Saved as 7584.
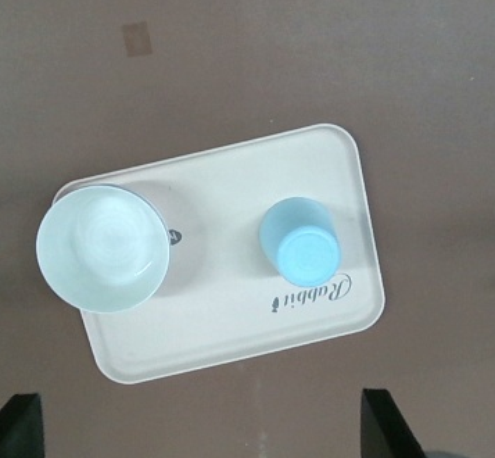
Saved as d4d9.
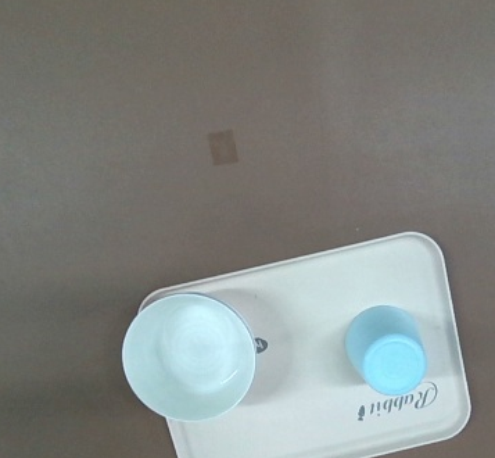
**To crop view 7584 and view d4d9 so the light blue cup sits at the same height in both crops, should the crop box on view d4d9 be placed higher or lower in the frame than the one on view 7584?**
lower

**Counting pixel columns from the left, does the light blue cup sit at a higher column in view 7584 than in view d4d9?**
no

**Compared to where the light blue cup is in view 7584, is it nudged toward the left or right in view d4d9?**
right

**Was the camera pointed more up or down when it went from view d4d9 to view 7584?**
down

